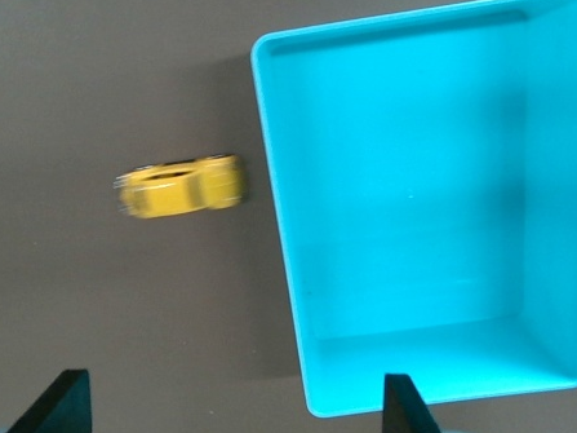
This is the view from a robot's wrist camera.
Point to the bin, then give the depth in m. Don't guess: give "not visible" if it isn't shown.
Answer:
(426, 212), 0.480 m
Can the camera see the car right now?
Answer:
yes
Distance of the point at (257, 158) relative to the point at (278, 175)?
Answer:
0.095 m
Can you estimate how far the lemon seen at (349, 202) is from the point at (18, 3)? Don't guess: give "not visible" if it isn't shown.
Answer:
not visible
